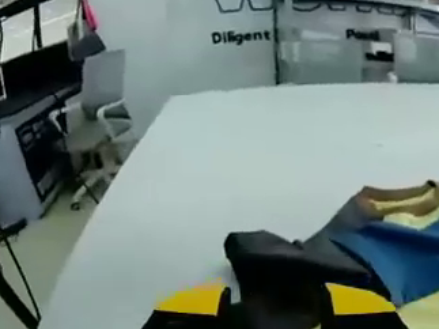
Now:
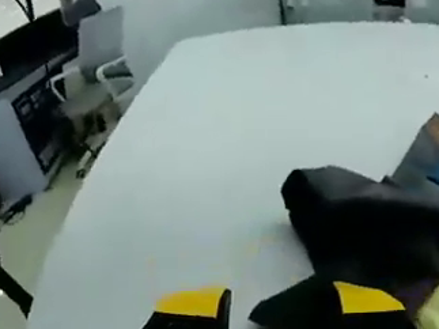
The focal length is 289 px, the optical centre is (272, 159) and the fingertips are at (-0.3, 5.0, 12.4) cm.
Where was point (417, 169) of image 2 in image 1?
[331, 233]
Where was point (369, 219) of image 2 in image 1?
[280, 270]
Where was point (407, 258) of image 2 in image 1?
[307, 301]
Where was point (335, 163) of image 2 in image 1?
[266, 228]
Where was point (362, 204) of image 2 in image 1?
[275, 259]
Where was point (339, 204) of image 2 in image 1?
[259, 258]
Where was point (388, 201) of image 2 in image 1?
[293, 258]
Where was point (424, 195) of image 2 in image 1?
[320, 254]
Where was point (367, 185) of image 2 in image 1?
[279, 245]
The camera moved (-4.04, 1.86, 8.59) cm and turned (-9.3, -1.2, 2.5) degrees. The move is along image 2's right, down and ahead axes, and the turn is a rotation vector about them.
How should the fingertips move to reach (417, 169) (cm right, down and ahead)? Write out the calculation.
Match in image 1: (331, 233)
Lens distortion: too large to triangulate
Depth by eye ≈ 19.6 cm
Right of the camera ≈ 10.8 cm
Down from the camera ≈ 0.7 cm
From the fingertips = (right, down, depth) - fingertips = (10.8, 0.7, 19.6) - (-0.3, 5.0, 12.4) = (11.1, -4.3, 7.2) cm
Would closing now pinch that exact spot? no
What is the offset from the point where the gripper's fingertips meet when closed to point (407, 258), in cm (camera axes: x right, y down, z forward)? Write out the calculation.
Match in image 1: (307, 301)
Lens distortion: too large to triangulate
Depth by eye ≈ 13.4 cm
Right of the camera ≈ 7.1 cm
Down from the camera ≈ 5.2 cm
From the fingertips = (right, down, depth) - fingertips = (7.1, 5.2, 13.4) - (-0.3, 5.0, 12.4) = (7.4, 0.2, 1.0) cm
Would closing now pinch that exact spot? no
